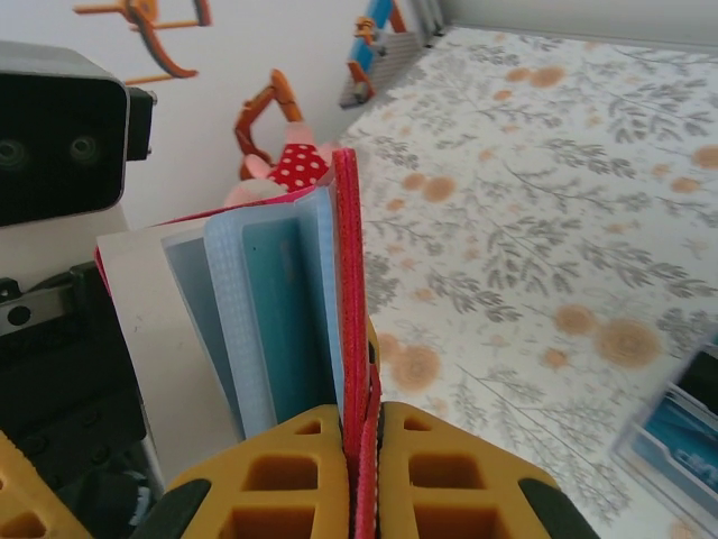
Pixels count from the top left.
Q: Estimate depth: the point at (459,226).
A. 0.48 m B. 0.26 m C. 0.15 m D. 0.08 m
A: A
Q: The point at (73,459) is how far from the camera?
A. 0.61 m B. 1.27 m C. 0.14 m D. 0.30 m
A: C
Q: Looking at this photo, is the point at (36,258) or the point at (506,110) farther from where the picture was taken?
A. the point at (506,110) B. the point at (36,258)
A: A
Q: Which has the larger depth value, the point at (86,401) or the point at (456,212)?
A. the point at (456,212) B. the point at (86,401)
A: A
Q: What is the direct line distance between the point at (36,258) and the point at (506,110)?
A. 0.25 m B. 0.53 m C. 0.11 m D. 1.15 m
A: B
